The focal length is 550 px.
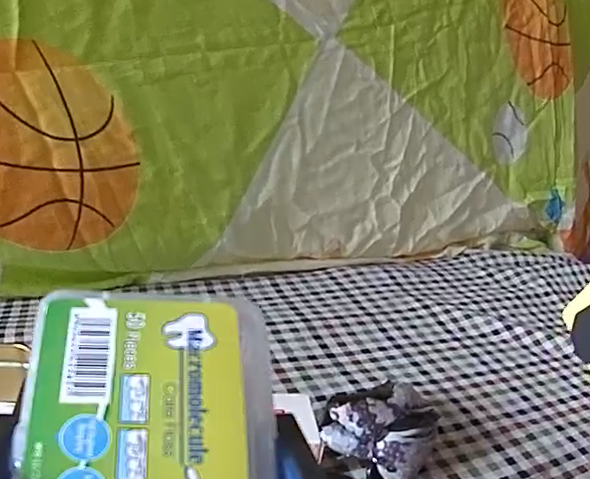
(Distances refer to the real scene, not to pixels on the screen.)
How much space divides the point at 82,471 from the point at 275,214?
1.243ft

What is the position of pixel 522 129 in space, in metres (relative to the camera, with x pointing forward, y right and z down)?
(0.578, 0.267, -0.127)

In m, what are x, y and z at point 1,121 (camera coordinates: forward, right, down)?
(0.326, -0.196, -0.085)

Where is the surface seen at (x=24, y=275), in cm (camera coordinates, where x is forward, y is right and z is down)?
(38.1, -20.7, 2.6)

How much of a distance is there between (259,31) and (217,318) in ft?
1.116

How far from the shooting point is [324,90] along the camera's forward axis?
0.448 m

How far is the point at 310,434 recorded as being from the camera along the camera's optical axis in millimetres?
241

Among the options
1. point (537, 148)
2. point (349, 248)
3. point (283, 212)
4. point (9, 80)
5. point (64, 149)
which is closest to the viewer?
point (9, 80)

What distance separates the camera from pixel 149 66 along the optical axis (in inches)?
14.54

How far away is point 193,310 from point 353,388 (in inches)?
9.17

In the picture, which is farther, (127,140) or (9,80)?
(127,140)

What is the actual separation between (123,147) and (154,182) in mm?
36

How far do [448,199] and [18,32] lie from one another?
0.424 metres

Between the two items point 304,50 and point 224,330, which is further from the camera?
point 304,50

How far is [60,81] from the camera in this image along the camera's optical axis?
0.340 meters

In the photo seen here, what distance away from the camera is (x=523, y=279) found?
51.3 centimetres

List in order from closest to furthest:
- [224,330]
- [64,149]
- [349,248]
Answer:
[224,330] < [64,149] < [349,248]

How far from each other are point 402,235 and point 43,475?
1.556ft

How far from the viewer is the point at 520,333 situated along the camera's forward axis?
1.365ft

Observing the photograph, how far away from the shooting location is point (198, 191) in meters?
0.416

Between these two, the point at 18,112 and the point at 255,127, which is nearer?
the point at 18,112

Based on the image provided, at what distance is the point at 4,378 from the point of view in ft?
0.782

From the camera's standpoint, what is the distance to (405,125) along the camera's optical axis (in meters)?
0.498
